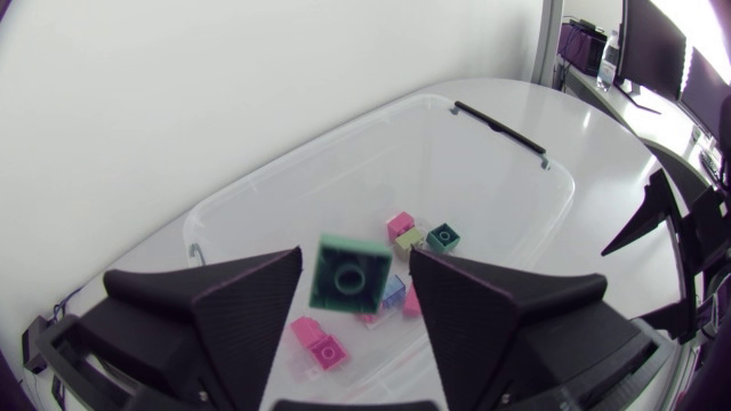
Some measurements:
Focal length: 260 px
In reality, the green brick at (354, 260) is 2.9 cm wide.
